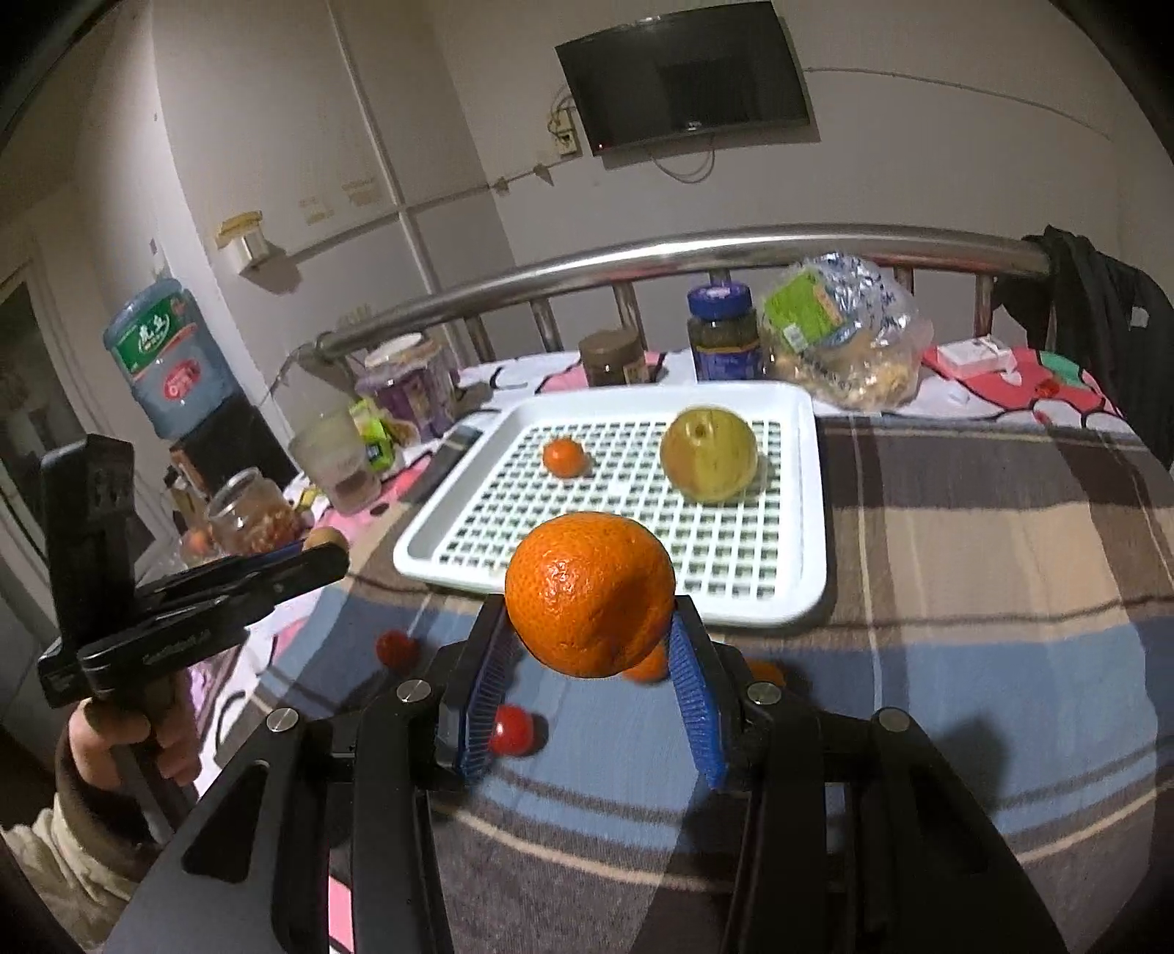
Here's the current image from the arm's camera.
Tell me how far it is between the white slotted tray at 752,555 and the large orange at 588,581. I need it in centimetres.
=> Around 21.9 cm.
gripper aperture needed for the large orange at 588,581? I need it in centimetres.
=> My estimate is 4.2 cm.
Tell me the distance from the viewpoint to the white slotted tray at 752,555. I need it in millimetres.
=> Around 285 mm.
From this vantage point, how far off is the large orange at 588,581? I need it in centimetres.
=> It's about 9.8 cm away.
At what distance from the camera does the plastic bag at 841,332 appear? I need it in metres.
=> Roughly 0.356 m.
